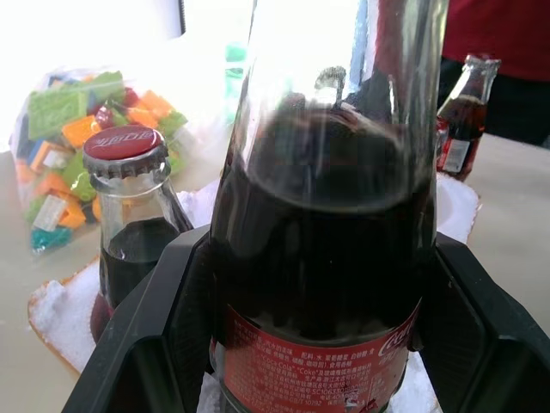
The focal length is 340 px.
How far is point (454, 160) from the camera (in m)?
0.35
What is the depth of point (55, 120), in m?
0.37
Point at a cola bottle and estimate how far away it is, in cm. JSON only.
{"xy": [323, 227], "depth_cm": 6.2}
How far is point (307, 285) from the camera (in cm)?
6.3
